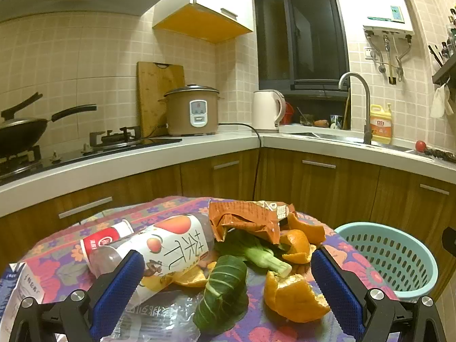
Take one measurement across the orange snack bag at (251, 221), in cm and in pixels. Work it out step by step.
Actual size ≈ 9.6 cm
Edges: (209, 219), (278, 223)
Size in pixels = √((278 - 209)² + (223 - 219)²) = 69 px
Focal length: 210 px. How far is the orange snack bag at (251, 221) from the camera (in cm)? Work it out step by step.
Depth = focal length × actual size / size in pixels = 210 × 9.6 / 69 = 29.2 cm
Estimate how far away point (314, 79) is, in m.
1.199
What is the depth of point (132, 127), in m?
0.754
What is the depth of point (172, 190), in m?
0.601
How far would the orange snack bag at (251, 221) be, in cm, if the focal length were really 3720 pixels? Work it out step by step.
Depth = focal length × actual size / size in pixels = 3720 × 9.6 / 69 = 517.6 cm
